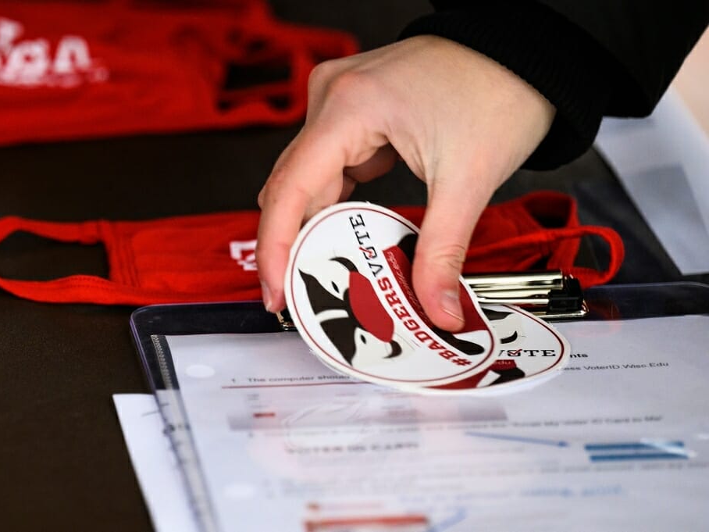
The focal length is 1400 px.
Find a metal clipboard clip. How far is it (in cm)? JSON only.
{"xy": [520, 294], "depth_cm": 53.2}
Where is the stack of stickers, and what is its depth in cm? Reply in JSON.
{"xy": [393, 319], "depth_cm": 49.6}
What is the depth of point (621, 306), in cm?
54.5
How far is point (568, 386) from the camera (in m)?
0.487
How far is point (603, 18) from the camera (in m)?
0.512
